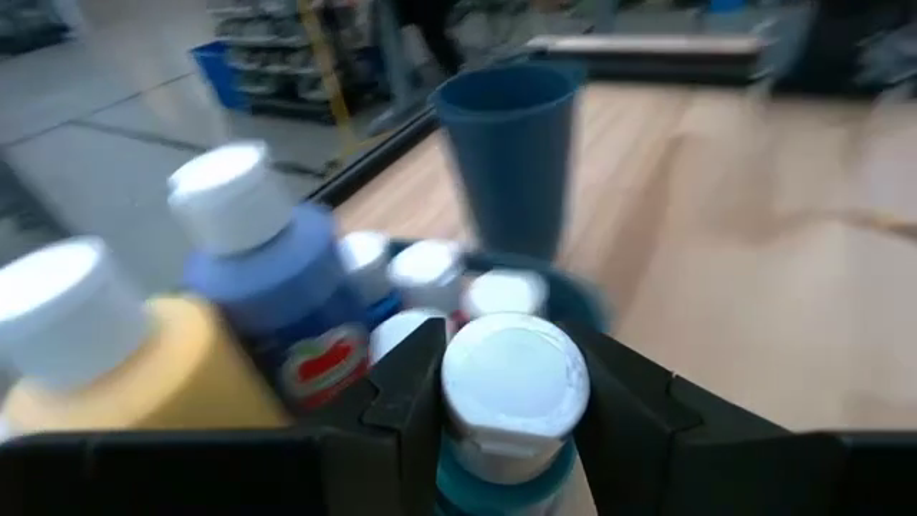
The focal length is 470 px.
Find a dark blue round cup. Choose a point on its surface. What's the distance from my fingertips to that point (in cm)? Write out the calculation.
Where the fingertips would meet: at (505, 343), depth ≈ 11.0 cm
Dark blue round cup: at (502, 105), depth ≈ 29.7 cm
Ahead = object depth − fingertip depth = 29.7 − 11.0 = 18.7 cm
Right of the fingertips ≈ 1.5 cm
Down from the fingertips ≈ -11.9 cm
Distance = √(ahead² + right² + down²) = √(18.7² + 1.5² + (-11.9)²) = 22.2 cm
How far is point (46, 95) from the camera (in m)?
4.105
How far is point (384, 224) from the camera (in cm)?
39.9
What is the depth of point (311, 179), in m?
2.358
